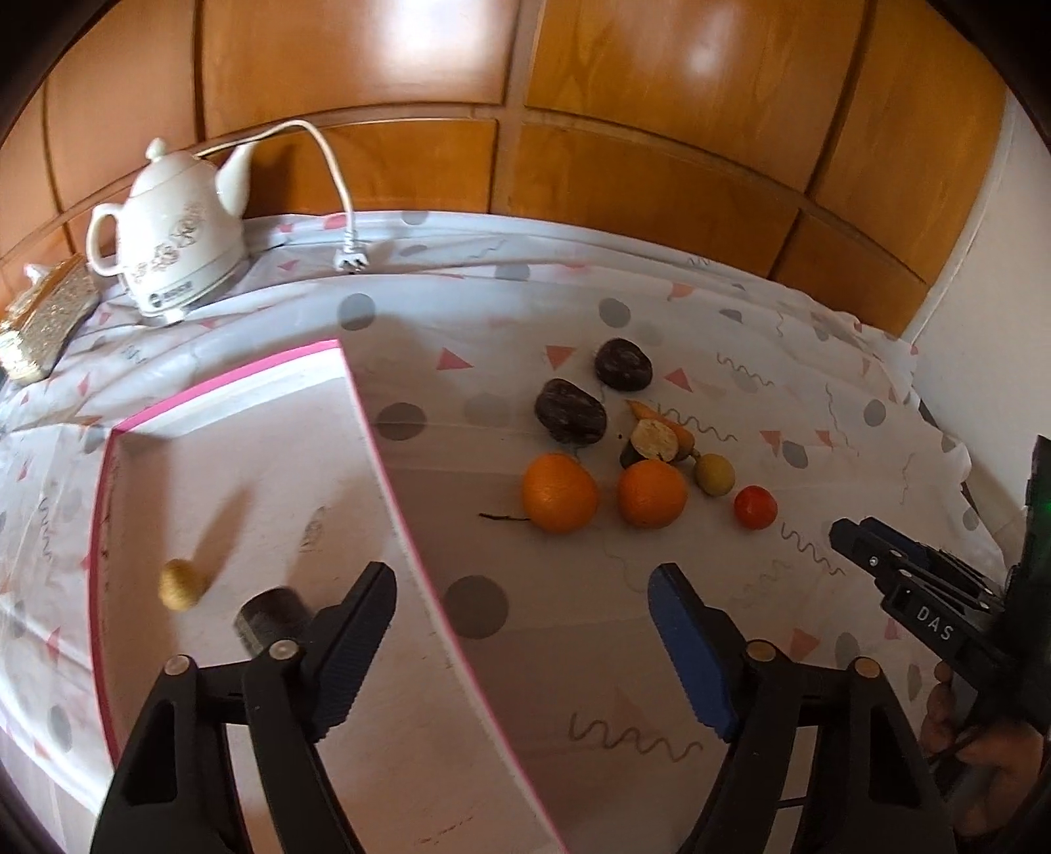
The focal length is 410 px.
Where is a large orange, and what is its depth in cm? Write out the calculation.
Location: (559, 493)
Edges: (529, 465), (587, 523)
Size in pixels = √((587 − 529)² + (523 − 465)²) = 82 px
Actual size ≈ 4.0 cm
Depth = focal length × actual size ÷ size in pixels = 410 × 4.0 ÷ 82 = 20.0 cm
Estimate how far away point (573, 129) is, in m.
0.321
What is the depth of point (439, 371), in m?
0.270
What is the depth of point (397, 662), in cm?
15.5
